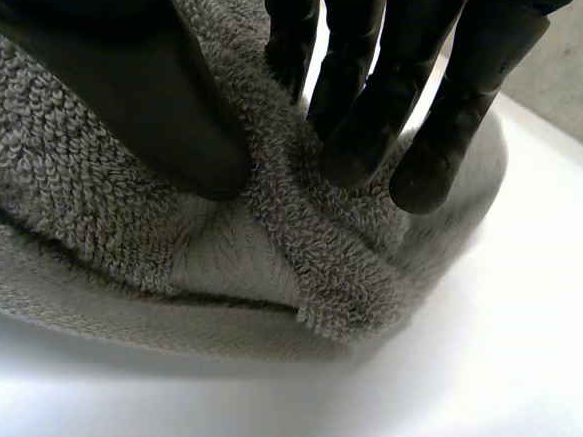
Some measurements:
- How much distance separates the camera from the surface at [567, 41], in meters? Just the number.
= 0.608
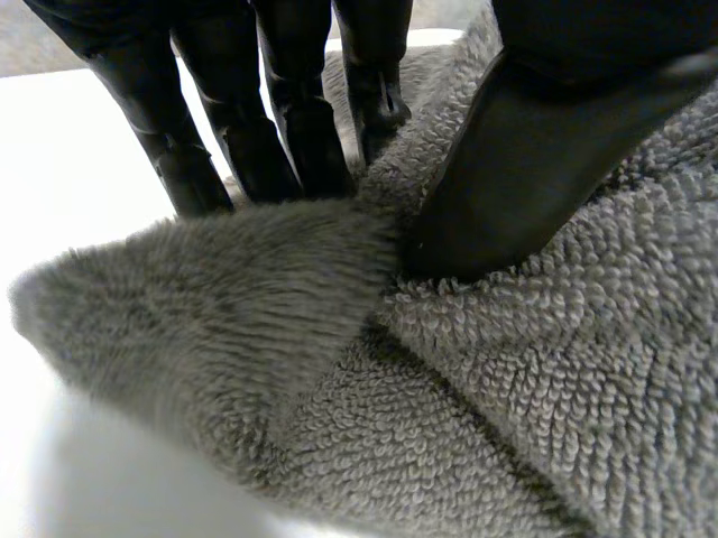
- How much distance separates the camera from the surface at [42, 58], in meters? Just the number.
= 0.552
